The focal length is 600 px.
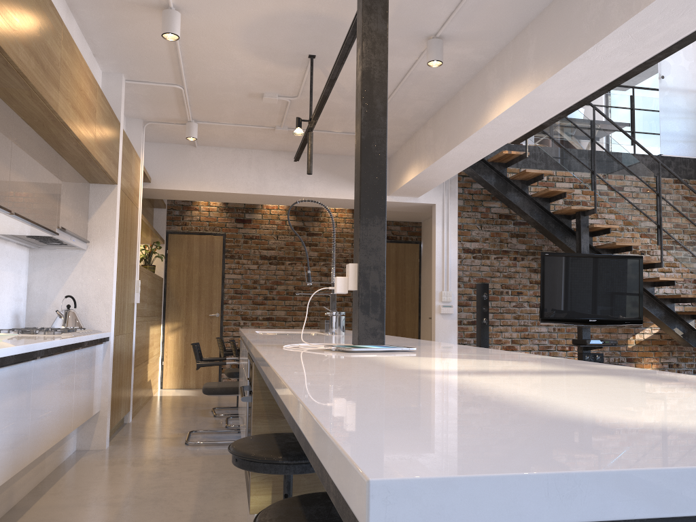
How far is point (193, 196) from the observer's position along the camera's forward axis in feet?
22.7

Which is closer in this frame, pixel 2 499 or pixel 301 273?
pixel 2 499

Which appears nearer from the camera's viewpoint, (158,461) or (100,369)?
(158,461)

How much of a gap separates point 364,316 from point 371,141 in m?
0.63

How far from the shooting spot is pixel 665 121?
7784 mm

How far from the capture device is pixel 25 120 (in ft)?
10.2

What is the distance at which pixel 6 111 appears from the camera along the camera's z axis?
2852 millimetres

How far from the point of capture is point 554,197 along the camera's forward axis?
265 inches

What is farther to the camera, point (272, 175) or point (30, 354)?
point (272, 175)

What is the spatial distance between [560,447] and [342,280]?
1.67 m

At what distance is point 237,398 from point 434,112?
361cm

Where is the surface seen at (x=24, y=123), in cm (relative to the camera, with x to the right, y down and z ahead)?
(-167, -76, 311)

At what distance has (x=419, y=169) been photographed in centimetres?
591

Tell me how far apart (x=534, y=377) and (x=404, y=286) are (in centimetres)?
774

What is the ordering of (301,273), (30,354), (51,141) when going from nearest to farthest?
(30,354)
(51,141)
(301,273)

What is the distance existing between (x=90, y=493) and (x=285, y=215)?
559cm

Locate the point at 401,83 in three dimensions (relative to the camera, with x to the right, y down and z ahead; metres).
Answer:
(0.42, -1.47, 4.75)

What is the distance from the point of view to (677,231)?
6.66 m

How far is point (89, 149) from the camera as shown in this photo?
367 centimetres

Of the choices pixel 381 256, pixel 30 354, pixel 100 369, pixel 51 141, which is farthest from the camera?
pixel 100 369

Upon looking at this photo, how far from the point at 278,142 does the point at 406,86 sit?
6.67 feet

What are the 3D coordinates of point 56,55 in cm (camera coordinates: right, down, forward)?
(-142, -104, 293)

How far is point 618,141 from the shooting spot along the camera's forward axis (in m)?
7.81
